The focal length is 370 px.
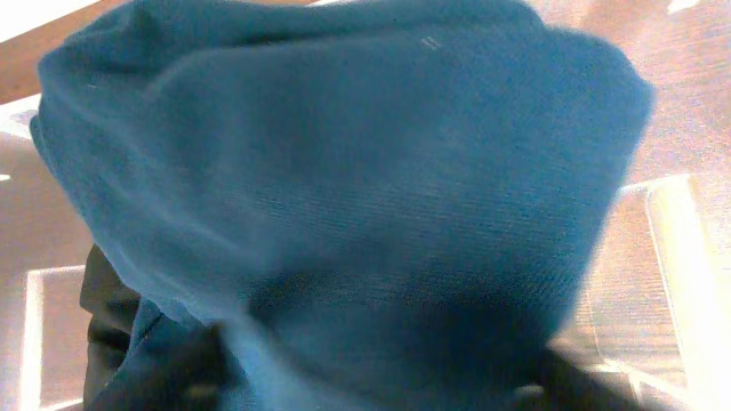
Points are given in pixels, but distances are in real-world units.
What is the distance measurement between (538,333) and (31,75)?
57.4 centimetres

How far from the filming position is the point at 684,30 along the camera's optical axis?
234 mm

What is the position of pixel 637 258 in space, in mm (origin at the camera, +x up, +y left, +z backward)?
(-32, -166, -225)

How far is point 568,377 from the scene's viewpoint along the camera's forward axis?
0.067 metres

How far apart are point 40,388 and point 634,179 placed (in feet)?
1.300

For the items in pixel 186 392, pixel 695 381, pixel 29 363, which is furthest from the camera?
pixel 29 363

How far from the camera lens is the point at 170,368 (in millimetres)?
71

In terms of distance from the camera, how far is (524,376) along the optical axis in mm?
81

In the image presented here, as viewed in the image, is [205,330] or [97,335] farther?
[97,335]

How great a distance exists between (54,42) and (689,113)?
60.4 cm

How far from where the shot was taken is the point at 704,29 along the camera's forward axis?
0.231 metres

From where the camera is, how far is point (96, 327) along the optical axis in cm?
22.8

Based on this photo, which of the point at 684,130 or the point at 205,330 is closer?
the point at 205,330

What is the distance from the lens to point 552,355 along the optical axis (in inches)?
2.90

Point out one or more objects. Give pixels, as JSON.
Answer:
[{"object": "teal-blue fine-ribbed knit", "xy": [342, 171]}]

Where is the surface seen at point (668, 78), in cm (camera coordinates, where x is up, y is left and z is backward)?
(8.2, -19.2, -23.3)

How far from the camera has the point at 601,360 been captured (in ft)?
0.735

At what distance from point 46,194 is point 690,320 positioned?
420mm
